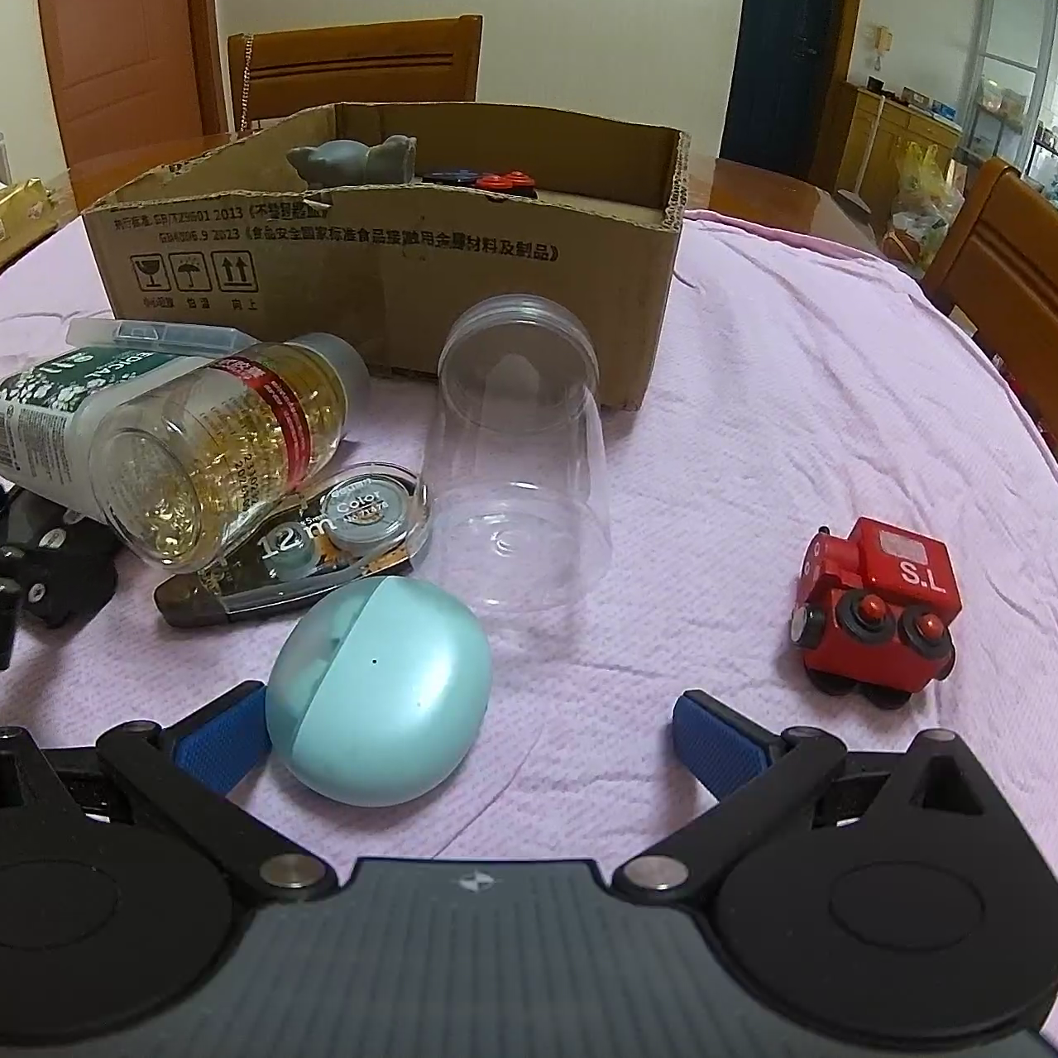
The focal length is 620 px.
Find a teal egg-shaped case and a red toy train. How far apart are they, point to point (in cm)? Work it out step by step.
Teal egg-shaped case: at (380, 686), depth ≈ 12.1 cm
Red toy train: at (877, 612), depth ≈ 13.6 cm
Gap across the image ≈ 12.4 cm
Depth gap = 13.6 - 12.1 = 1.5 cm
Total distance = √(gap across the image² + depth gap²) = √(12.4² + 1.5²) = 12.5 cm
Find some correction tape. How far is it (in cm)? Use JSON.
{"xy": [313, 553], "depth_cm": 16.7}
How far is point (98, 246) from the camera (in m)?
0.216
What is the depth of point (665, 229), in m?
0.164
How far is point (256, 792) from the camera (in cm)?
13.5
